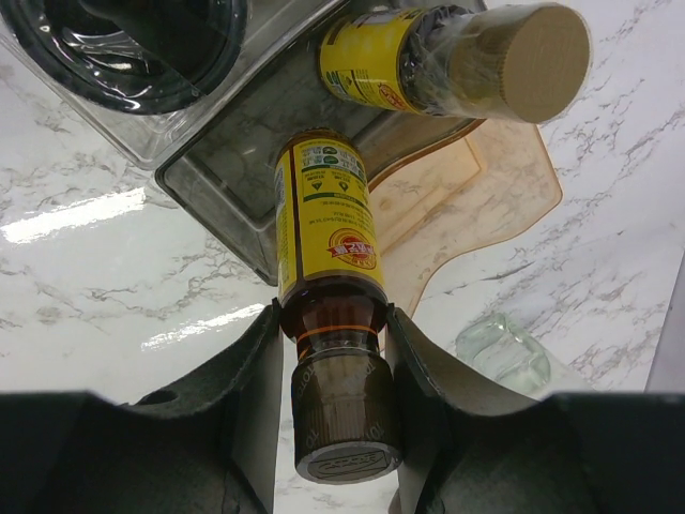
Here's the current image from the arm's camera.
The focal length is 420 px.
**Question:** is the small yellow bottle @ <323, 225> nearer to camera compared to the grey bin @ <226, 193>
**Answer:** Yes

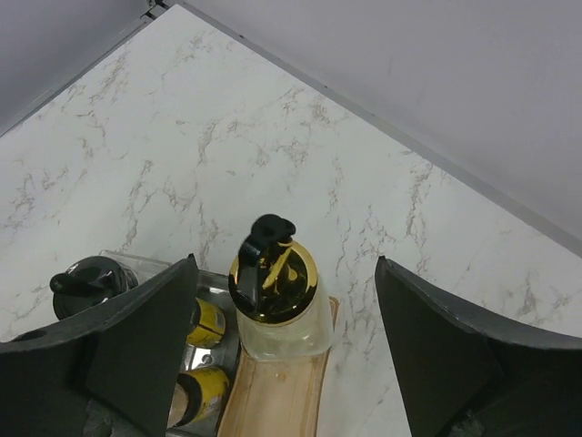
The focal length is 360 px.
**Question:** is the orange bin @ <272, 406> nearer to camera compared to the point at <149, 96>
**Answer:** Yes

